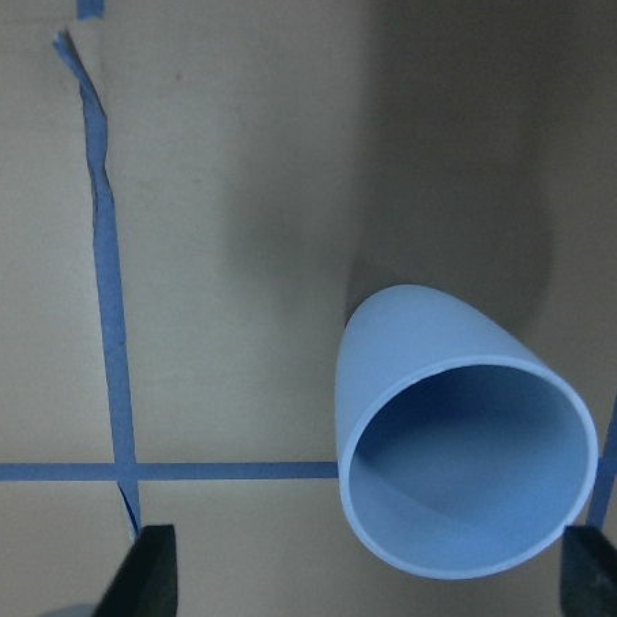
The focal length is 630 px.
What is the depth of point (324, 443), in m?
0.29
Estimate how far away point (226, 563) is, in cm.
31.8
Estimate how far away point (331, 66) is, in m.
0.23
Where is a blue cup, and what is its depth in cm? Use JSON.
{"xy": [467, 441], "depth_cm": 24.9}
